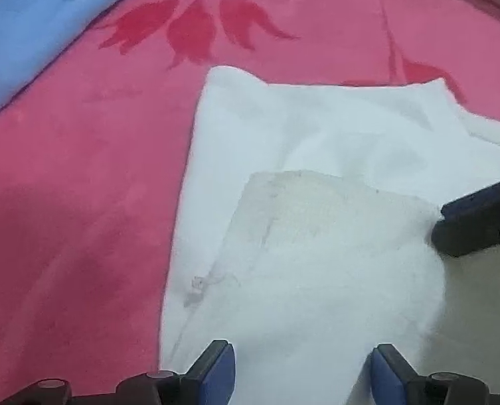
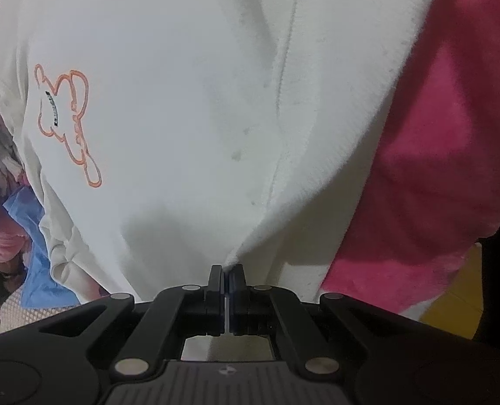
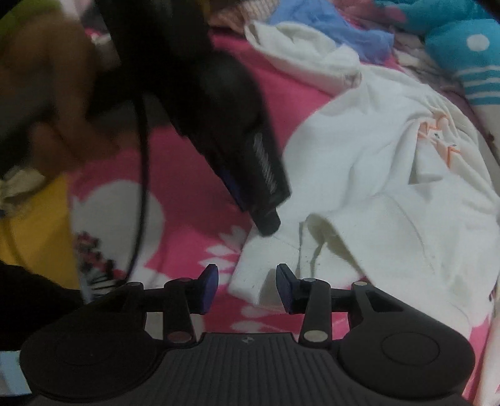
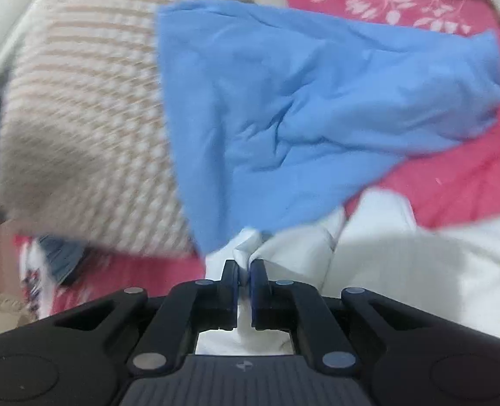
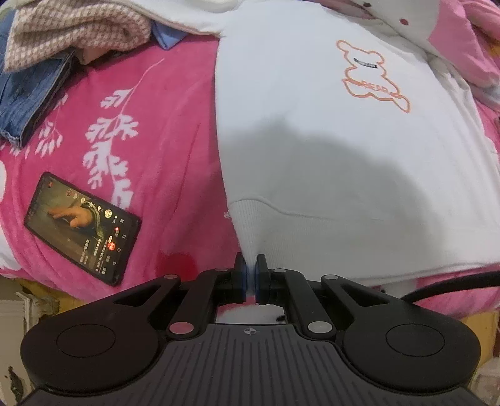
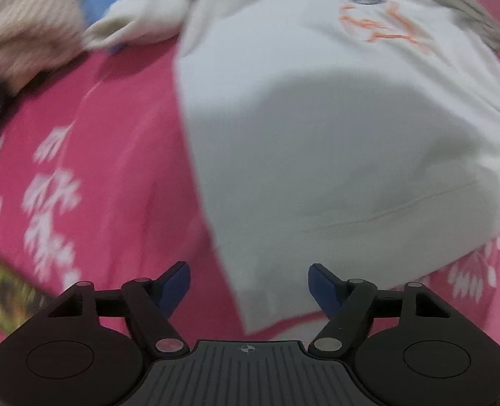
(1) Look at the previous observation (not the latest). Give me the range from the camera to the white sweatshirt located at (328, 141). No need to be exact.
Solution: 277 mm
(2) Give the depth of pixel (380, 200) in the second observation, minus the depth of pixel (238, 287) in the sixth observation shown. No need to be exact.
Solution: -30 mm
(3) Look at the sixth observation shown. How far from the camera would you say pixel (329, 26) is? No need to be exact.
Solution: 245 mm
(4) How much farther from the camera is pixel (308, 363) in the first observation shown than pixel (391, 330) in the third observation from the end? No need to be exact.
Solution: 92 mm
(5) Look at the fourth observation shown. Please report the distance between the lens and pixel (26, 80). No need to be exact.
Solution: 196 mm
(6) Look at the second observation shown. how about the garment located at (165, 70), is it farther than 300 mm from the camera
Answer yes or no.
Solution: No
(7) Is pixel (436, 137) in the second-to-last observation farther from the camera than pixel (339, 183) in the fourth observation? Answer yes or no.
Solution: Yes
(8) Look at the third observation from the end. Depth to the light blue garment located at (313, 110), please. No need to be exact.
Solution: 217 mm
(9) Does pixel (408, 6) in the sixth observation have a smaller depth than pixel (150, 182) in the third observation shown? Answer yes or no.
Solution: No
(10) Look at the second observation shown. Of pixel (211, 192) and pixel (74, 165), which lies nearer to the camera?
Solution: Pixel (211, 192)
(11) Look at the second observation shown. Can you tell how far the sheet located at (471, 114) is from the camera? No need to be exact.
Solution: 101 mm
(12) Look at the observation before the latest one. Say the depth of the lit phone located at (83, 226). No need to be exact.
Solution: 203 mm
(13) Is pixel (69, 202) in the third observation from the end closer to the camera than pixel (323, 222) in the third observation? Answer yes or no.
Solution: No
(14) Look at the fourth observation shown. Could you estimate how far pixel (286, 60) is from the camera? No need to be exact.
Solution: 217 mm
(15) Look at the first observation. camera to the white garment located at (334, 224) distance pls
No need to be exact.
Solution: 194 mm
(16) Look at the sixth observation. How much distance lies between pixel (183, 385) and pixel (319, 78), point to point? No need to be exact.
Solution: 239 mm
